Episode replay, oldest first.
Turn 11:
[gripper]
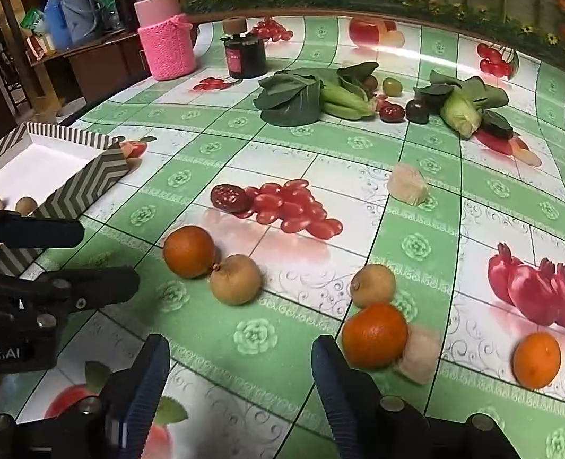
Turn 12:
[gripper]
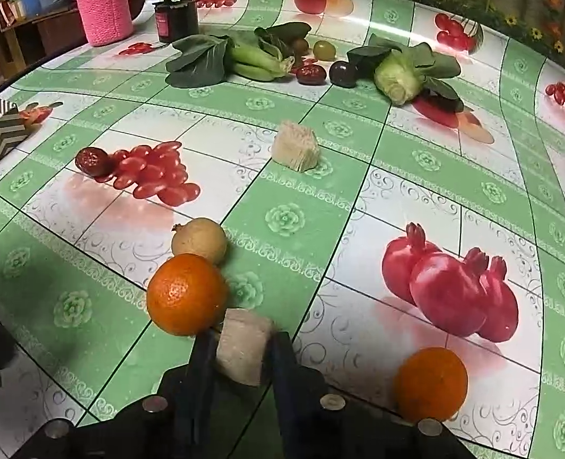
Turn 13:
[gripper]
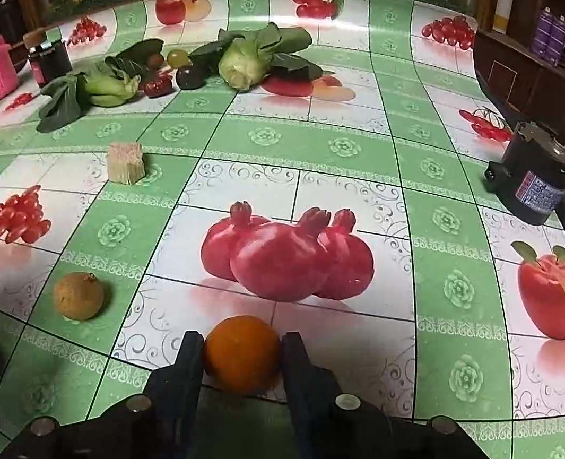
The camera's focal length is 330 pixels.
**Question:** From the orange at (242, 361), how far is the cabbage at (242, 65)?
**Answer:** 25.3 centimetres

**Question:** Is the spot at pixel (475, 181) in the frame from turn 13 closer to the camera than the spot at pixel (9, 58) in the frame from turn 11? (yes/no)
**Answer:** yes

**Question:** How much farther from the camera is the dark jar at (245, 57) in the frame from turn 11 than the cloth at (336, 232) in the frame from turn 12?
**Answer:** 23.9 centimetres

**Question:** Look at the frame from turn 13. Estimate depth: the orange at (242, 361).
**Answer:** 10.3 centimetres

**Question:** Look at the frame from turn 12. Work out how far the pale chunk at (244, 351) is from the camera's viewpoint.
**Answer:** 10.3 centimetres

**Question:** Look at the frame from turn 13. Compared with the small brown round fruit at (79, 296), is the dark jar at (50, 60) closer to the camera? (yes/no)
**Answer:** no

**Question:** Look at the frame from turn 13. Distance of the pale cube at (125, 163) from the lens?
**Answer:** 18.4 centimetres

